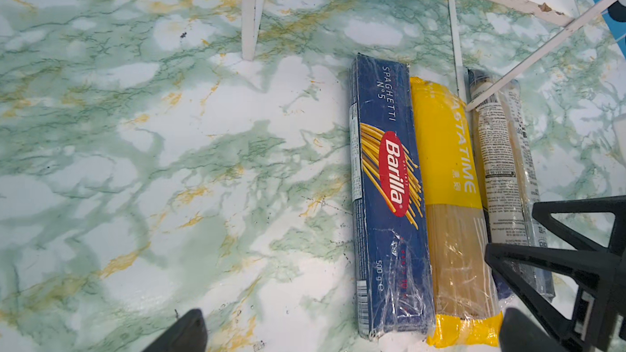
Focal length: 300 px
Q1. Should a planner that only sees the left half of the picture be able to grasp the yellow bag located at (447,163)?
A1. No

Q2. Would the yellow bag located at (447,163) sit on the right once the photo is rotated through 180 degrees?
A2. No

